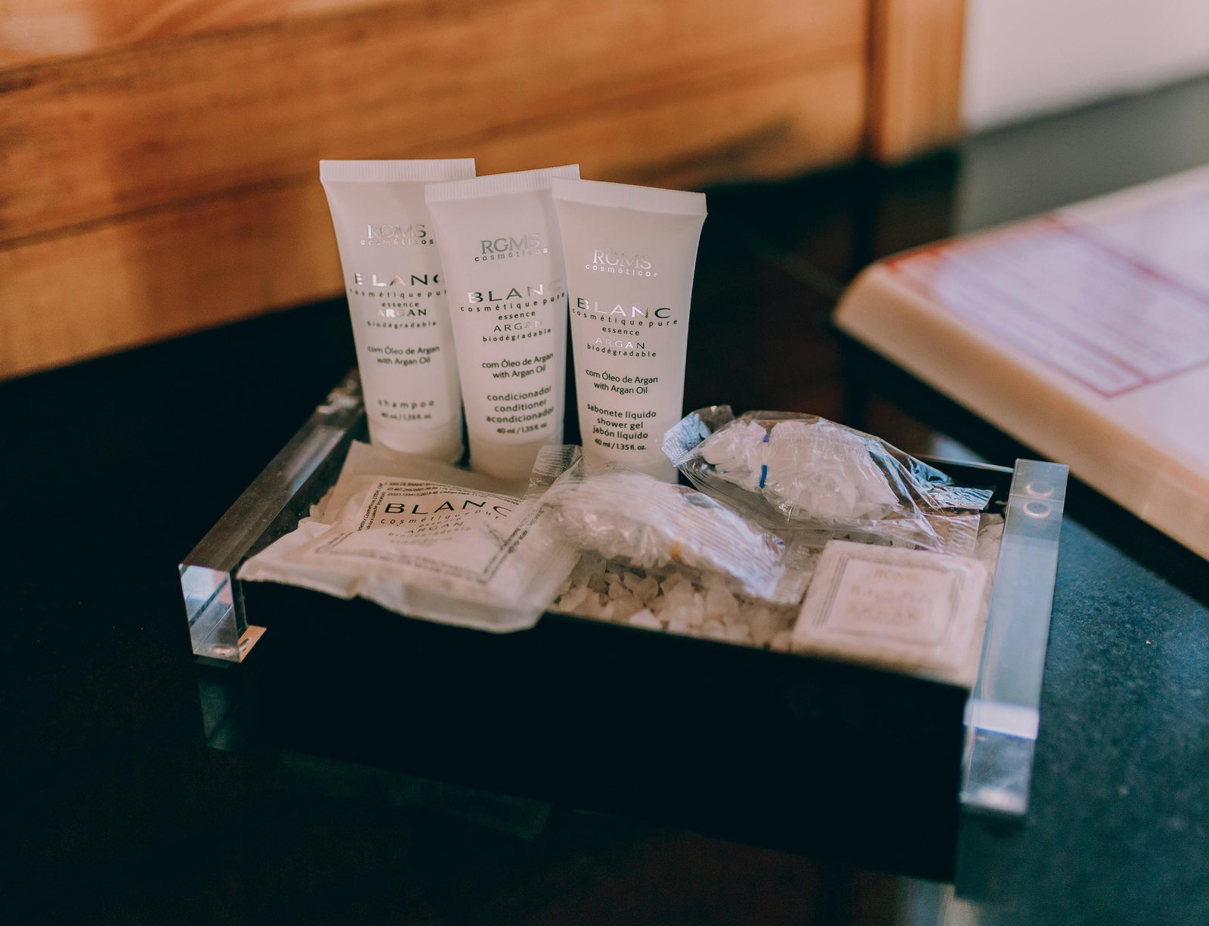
the square soap package at x=895, y=608 distance from viewpoint = 0.44 m.
dist the shower gel tube at x=629, y=312 to the square soap package at x=895, y=608 = 0.12 m.
the plastic-wrapped sachet at x=431, y=542 distance from lens = 0.47 m.
the shower gel tube at x=629, y=312 range from camera = 0.50 m.
the white cosmetic tube at x=505, y=312 distance from lens = 0.51 m.
more distant: the spot at x=81, y=361 or the spot at x=429, y=336 = The spot at x=81, y=361.
closer: the spot at x=783, y=593 or the spot at x=61, y=421 = The spot at x=783, y=593.
